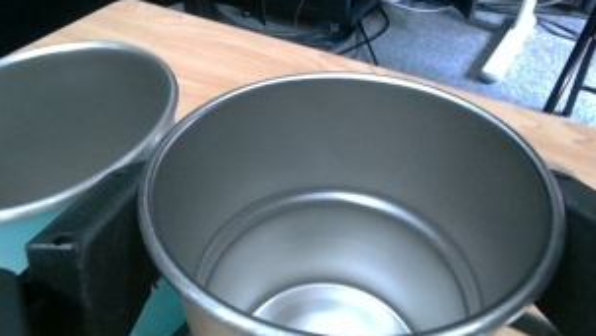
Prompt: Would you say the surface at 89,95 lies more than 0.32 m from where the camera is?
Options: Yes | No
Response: No

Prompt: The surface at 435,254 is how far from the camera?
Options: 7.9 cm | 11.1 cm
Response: 11.1 cm

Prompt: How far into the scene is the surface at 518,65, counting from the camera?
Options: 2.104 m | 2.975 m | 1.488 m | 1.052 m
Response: 1.488 m

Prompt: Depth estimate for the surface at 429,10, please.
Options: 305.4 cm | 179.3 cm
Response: 179.3 cm

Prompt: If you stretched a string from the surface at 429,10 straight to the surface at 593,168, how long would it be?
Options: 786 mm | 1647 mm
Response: 1647 mm

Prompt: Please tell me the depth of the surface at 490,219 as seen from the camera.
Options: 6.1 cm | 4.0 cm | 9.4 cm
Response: 9.4 cm

